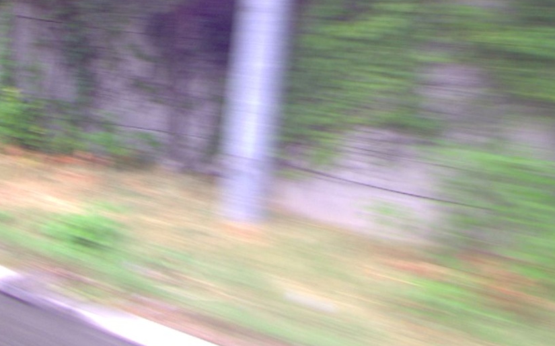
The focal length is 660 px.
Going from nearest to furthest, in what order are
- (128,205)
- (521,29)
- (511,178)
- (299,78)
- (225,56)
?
(511,178) → (521,29) → (128,205) → (299,78) → (225,56)

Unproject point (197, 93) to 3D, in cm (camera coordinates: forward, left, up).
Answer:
(1050, 129, 123)

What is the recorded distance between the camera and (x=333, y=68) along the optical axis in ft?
23.3

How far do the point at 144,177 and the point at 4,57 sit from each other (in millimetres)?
3215

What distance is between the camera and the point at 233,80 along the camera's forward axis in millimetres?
8450

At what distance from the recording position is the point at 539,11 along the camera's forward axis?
5.94 metres

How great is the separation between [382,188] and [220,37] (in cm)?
416

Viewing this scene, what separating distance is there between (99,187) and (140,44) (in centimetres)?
373

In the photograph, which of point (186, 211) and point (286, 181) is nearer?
point (186, 211)

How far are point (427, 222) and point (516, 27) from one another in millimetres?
1916

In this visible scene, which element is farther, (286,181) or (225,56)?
(225,56)

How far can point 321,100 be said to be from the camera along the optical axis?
7390 millimetres

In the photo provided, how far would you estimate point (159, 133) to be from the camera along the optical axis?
10.8 m

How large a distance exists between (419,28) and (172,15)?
4012 mm

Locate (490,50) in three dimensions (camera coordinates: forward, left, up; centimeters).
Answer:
(614, -192, 108)

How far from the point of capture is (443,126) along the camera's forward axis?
639 cm

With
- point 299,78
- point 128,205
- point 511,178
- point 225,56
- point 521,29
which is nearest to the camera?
point 511,178

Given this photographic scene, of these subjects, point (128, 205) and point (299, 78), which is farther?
point (299, 78)

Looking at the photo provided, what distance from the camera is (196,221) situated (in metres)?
6.23

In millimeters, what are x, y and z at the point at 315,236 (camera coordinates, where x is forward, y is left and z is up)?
(6181, -332, -553)

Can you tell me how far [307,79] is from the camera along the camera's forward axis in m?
7.51

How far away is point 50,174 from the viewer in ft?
26.6

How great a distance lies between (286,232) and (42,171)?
3.63 m
